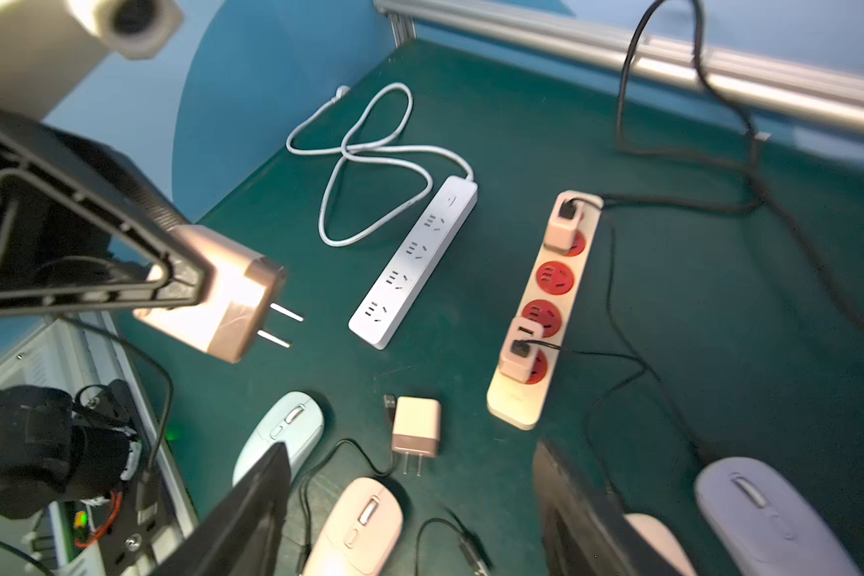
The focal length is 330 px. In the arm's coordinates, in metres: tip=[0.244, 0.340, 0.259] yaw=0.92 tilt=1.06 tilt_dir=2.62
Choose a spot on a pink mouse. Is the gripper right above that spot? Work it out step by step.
Pink mouse: pixel (360, 533)
Spot straight below the gripper: (464, 500)
Error right in the picture ≈ -0.085 m
Error up in the picture ≈ -0.023 m
Picture right, in the arm's axes = (cos(yaw), sin(yaw)) = (cos(0.92), sin(0.92)) = (0.606, 0.796)
Picture up, in the arm's axes = (-sin(yaw), cos(yaw)) = (-0.796, 0.606)
Move = error right × picture right + error up × picture up = -0.085 × (0.606, 0.796) + (-0.023) × (-0.796, 0.606) = (-0.033, -0.082) m
Goal = tip + move = (0.244, 0.340) + (-0.033, -0.082) = (0.211, 0.258) m
Length of the move = √((-0.033)² + (-0.082)²) = 0.088 m
Lined up (within 0.02 m)? 0.088 ≥ 0.02, so no
